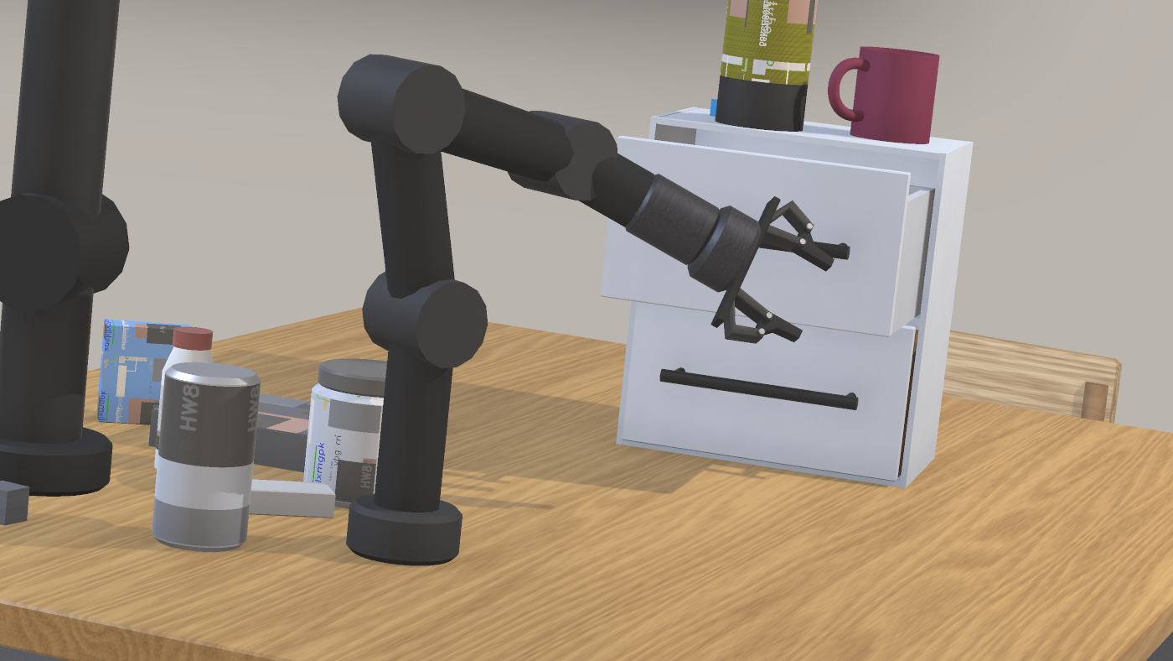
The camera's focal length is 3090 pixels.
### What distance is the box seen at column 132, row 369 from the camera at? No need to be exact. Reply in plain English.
It's roughly 8 ft from the lens.

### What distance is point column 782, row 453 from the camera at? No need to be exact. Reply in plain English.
It's roughly 9 ft from the lens.

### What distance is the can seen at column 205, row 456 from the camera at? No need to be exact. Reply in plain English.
It's roughly 7 ft from the lens.

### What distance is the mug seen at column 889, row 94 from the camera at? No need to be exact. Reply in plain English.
It's roughly 9 ft from the lens.

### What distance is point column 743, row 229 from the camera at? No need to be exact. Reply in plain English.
It's roughly 8 ft from the lens.

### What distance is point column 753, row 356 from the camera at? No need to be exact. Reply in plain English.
It's roughly 9 ft from the lens.

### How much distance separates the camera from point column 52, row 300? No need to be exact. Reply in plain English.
7 ft or so.

